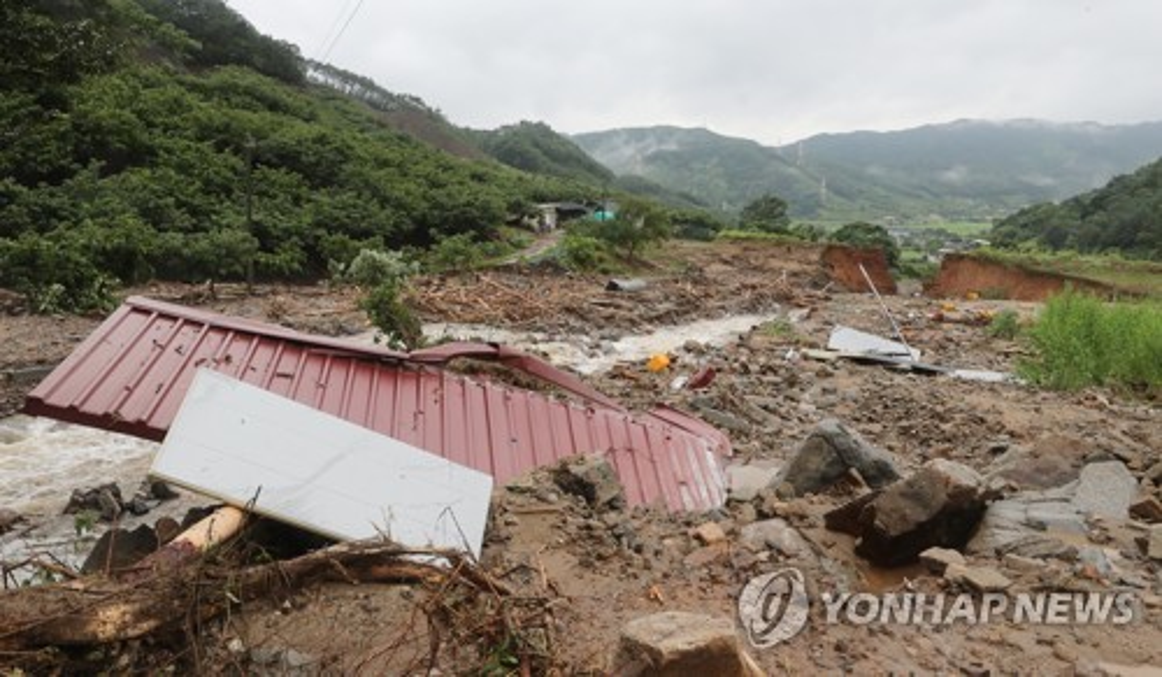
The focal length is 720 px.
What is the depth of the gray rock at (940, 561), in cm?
283.2
